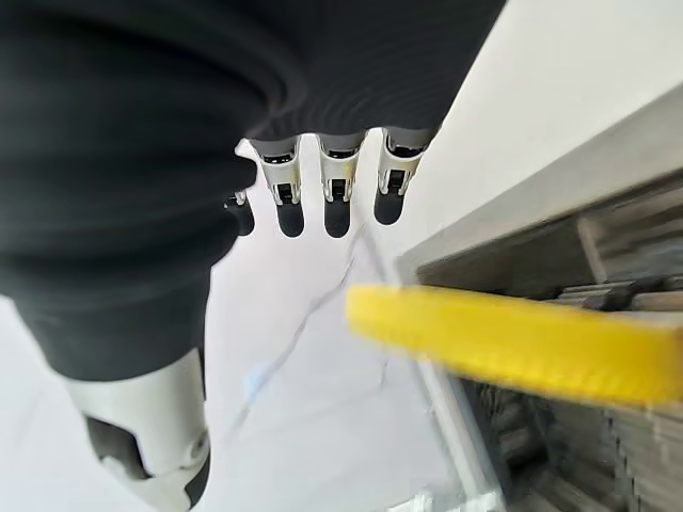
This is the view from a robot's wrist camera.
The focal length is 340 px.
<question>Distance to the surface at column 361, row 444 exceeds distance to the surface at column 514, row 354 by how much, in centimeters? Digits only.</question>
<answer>44.6</answer>
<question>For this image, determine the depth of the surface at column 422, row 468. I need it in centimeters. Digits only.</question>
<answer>53.3</answer>
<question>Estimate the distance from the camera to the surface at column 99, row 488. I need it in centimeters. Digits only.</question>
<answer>51.1</answer>
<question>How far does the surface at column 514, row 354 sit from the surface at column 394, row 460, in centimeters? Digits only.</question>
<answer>52.7</answer>
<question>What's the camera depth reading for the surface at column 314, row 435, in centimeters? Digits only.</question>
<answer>53.3</answer>
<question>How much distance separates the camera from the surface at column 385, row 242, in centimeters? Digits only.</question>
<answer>52.1</answer>
